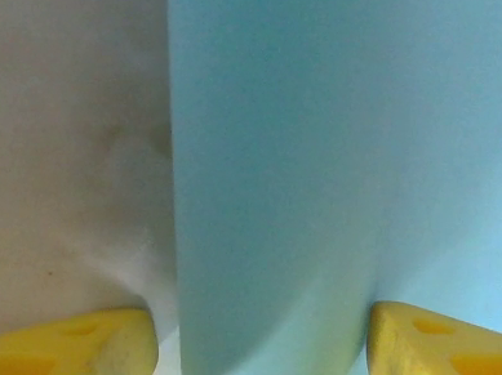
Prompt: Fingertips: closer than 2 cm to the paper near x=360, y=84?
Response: no

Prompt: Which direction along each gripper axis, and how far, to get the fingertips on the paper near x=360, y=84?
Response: right: 1.7 cm, up: 4.5 cm, forward: 0.6 cm

